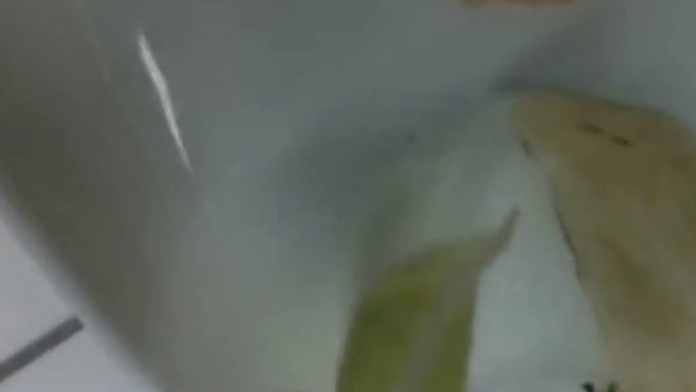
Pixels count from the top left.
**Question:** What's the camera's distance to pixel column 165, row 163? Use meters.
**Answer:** 0.140

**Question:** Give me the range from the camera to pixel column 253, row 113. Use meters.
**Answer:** 0.141

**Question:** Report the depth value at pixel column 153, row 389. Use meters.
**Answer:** 0.156

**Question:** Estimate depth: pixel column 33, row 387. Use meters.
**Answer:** 0.154

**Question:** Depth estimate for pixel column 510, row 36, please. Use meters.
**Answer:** 0.145

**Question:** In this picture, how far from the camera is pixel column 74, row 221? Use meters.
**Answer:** 0.145

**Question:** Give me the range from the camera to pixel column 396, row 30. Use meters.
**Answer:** 0.141

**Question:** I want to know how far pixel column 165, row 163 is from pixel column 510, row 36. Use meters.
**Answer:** 0.049

